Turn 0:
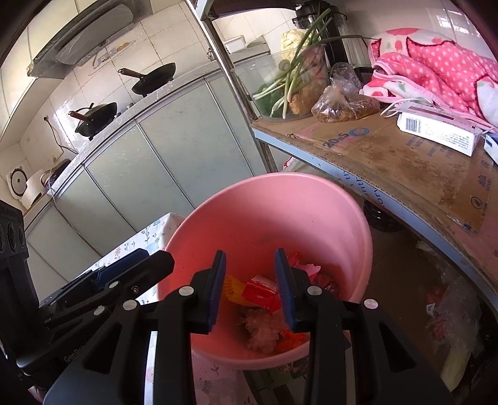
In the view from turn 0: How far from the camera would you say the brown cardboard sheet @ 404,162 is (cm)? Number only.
15.5
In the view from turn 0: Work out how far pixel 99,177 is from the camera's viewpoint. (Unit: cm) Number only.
78.9
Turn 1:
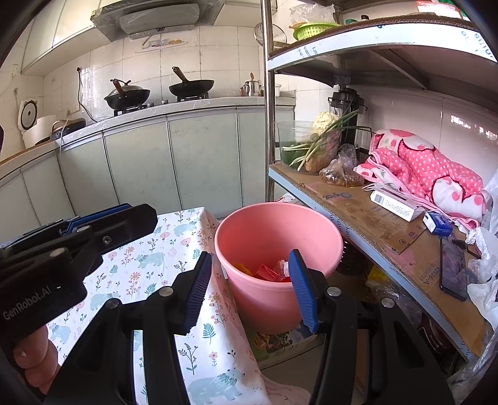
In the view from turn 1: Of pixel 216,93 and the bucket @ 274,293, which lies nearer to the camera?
bucket @ 274,293
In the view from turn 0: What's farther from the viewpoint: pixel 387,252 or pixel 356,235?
pixel 387,252
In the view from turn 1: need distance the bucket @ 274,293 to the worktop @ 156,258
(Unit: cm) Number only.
22.8
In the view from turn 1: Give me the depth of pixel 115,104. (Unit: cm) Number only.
87.0
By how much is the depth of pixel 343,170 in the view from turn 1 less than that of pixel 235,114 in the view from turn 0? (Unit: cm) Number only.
40.4
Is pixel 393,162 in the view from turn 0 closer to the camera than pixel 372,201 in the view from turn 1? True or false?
True
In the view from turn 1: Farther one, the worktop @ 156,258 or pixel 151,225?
worktop @ 156,258
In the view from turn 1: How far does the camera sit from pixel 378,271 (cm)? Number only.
47.0
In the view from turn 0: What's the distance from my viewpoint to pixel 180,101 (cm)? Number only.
78.0
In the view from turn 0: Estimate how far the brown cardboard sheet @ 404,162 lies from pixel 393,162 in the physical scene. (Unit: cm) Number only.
1.4
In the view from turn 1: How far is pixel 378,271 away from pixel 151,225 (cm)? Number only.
61.6
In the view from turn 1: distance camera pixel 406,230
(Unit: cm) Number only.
28.7
